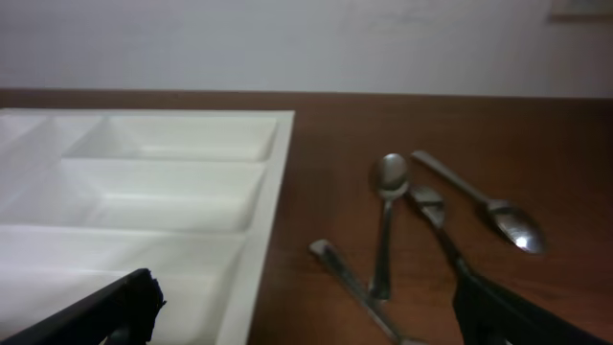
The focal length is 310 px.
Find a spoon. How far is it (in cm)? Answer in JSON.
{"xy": [390, 182], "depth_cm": 38.7}
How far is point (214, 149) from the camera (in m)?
0.461
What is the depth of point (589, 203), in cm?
35.6
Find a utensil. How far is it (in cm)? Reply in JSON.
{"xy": [511, 220], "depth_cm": 32.9}
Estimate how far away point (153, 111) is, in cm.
45.4
